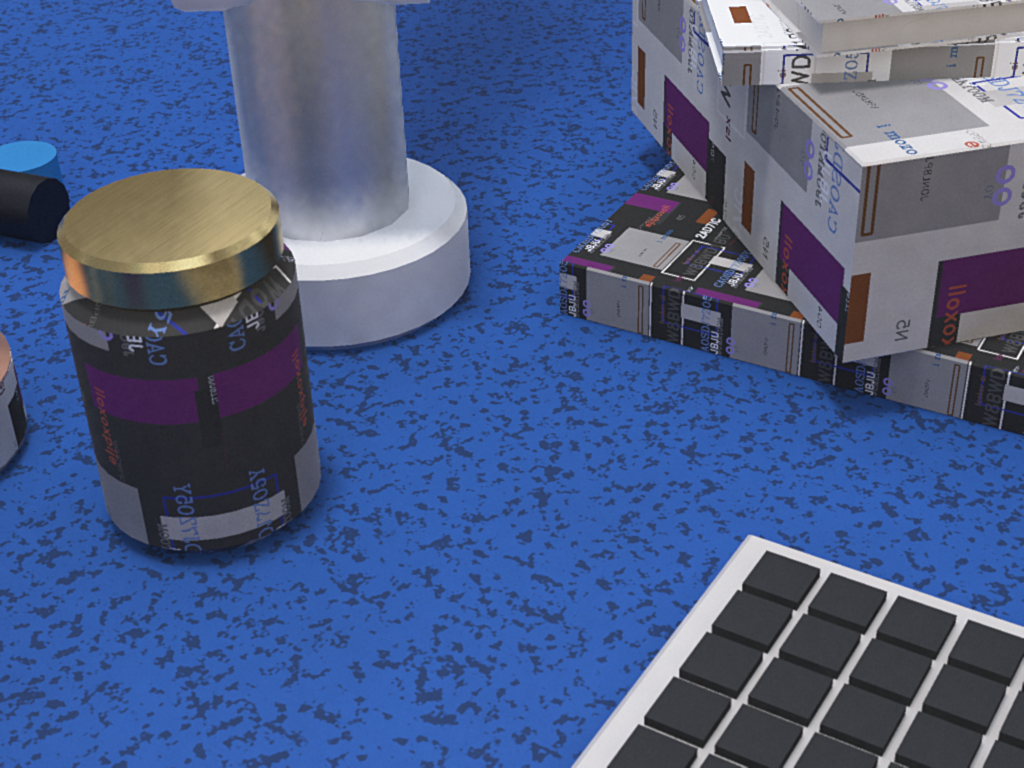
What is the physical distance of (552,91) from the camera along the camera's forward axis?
750mm

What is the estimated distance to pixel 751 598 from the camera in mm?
416

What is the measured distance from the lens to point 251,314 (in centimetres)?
42.5

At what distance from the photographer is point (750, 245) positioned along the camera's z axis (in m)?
0.561

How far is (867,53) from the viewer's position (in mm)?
507

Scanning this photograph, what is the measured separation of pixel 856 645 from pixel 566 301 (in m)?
0.207

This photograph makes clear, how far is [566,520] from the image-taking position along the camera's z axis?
47.3cm

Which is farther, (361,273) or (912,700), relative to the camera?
(361,273)

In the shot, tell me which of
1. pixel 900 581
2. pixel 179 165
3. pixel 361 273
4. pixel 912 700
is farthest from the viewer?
pixel 179 165

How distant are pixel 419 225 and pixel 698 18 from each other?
5.06 inches

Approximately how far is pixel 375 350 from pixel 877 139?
191mm

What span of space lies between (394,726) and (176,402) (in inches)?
4.21

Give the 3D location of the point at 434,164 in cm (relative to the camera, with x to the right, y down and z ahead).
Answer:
(-3.4, -9.7, 68.6)

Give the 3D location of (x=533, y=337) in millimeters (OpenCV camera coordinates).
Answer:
(8, -17, 562)

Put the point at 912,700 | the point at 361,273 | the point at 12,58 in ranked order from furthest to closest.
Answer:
the point at 12,58 → the point at 361,273 → the point at 912,700

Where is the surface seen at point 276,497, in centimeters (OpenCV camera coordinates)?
(-6.9, 3.3, 45.9)

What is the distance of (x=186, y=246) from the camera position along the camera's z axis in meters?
0.417

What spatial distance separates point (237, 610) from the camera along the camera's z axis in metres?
0.444

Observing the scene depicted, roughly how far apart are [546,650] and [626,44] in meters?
0.449

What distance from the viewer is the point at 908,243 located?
1.577 ft

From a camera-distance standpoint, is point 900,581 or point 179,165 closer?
point 900,581

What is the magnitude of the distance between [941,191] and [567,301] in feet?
0.490
